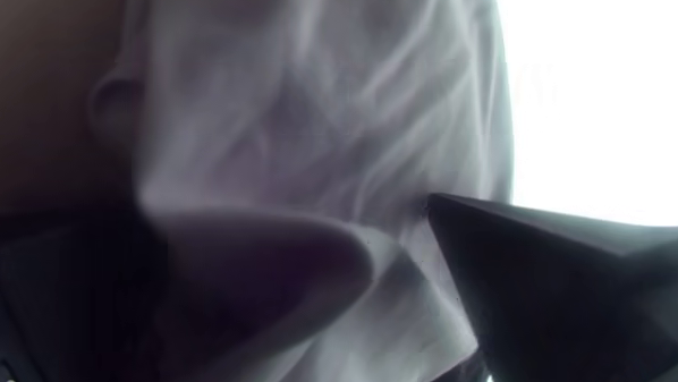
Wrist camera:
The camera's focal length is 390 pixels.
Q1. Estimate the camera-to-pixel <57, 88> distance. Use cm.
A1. approximately 6.3 cm

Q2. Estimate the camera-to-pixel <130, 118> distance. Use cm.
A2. approximately 6.8 cm

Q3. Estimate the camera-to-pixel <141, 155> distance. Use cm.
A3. approximately 7.0 cm

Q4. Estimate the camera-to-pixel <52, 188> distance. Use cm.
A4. approximately 6.0 cm

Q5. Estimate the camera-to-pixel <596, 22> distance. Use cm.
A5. approximately 43.6 cm

